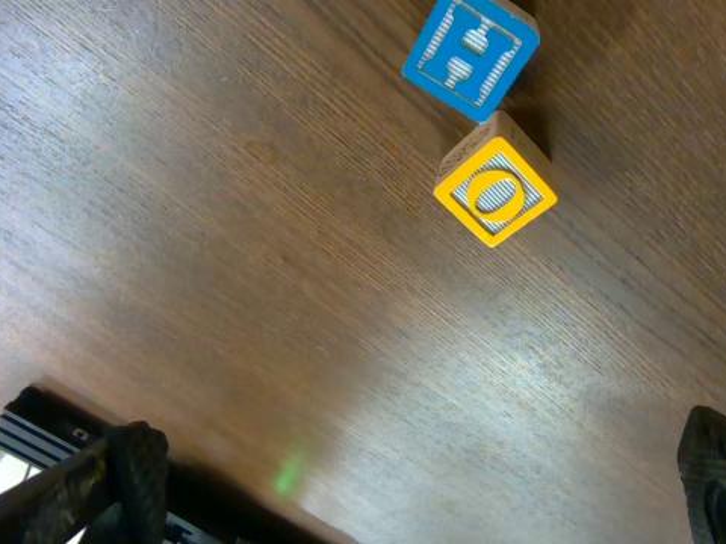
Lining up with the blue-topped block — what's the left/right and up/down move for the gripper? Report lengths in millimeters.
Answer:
21 right, 71 up
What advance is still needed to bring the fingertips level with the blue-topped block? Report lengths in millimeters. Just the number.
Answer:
81
